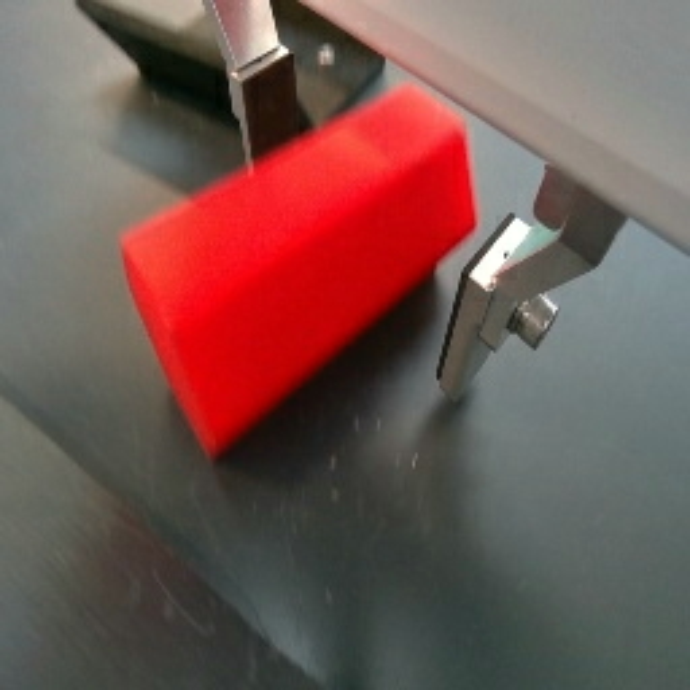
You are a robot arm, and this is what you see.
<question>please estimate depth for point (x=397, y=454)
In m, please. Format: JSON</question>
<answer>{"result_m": 0.126}</answer>
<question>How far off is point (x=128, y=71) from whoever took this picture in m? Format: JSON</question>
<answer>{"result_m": 0.240}</answer>
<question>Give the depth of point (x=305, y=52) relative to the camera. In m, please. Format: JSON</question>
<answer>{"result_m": 0.241}</answer>
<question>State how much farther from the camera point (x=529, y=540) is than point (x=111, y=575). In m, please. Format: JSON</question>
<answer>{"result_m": 0.027}</answer>
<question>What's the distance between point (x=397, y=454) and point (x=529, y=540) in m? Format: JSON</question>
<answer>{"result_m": 0.040}</answer>
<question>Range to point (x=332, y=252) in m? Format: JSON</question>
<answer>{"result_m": 0.112}</answer>
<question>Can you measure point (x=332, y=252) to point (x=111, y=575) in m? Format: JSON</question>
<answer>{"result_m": 0.076}</answer>
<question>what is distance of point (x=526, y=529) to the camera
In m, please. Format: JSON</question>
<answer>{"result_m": 0.115}</answer>
